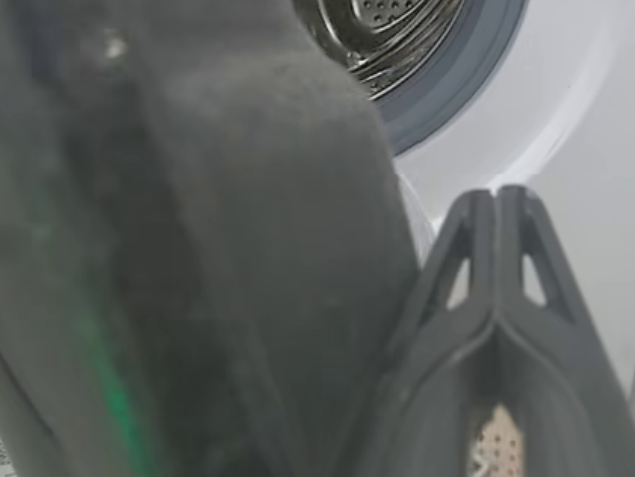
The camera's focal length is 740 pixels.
[request] At what distance from the camera does the point at (607, 161) appear in cm? Tell me briefly.
[reply] About 56.0cm from the camera.
[request] What depth does the camera see the point at (531, 127) at in cm? Tell me briefly.
[reply] Roughly 55.7cm.
[request] How far into the scene is the point at (591, 147), counting from the camera in cm? Tell me briefly.
[reply] It's roughly 55.2cm from the lens.
[request] The point at (594, 246) — depth in cm? Tell me briefly.
[reply] The point at (594, 246) sits about 60.9cm away.
[request] What's the depth of the point at (490, 164) in this frame in cm? Tell me briefly.
[reply] 57.1cm or so.
[request] Measure the straight-line distance from the point at (490, 164) to the point at (480, 126). Measure in cm. Tell me briefly.
[reply] About 3.4cm apart.
[request] Estimate the true distance between the point at (607, 161) and the point at (569, 8). Measure in cm. Tell me briefly.
[reply] Best guess: 13.0cm.
[request] Find the distance between the point at (531, 127) and the point at (591, 147). Measure in cm. Tell me briefly.
[reply] Around 5.1cm.
